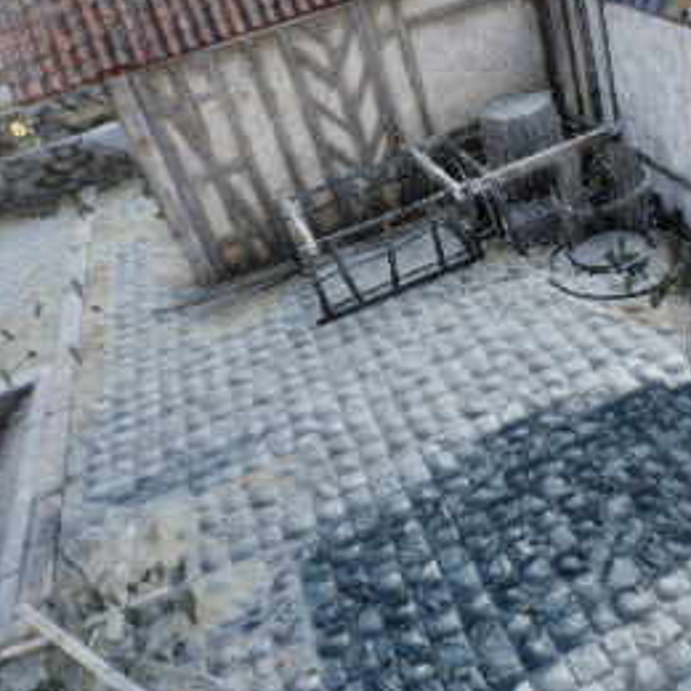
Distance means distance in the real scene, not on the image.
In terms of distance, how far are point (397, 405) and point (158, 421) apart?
2627 millimetres

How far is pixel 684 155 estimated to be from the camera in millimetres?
8318

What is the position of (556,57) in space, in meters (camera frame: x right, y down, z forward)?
(2.78, -3.78, 10.57)

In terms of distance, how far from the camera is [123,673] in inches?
251

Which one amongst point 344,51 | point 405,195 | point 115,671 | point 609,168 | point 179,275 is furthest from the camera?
point 179,275

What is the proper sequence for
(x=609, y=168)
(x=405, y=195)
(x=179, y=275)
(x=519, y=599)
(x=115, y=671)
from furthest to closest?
1. (x=179, y=275)
2. (x=405, y=195)
3. (x=609, y=168)
4. (x=115, y=671)
5. (x=519, y=599)

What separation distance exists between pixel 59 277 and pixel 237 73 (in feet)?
15.8

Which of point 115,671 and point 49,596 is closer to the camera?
point 115,671

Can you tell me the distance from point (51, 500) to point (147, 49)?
16.0ft

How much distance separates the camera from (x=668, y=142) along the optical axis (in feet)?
28.0

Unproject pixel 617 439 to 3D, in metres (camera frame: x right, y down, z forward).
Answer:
(2.26, 0.76, 6.80)

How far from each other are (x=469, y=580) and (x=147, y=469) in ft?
12.0

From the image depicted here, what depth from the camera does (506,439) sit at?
724 cm

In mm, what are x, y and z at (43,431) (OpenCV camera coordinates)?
(-3089, 861, 9608)

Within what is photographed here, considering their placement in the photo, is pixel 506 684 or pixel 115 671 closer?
pixel 506 684

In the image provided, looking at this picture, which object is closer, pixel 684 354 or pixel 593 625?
pixel 593 625

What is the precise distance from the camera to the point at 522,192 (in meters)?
10.4

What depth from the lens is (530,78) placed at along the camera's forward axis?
1065 cm

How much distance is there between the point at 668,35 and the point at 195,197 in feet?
19.1

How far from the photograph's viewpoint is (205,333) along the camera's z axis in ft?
34.1

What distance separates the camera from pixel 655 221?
8.67 m

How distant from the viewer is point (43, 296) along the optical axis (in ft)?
41.8

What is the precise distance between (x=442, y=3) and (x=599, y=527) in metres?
6.72
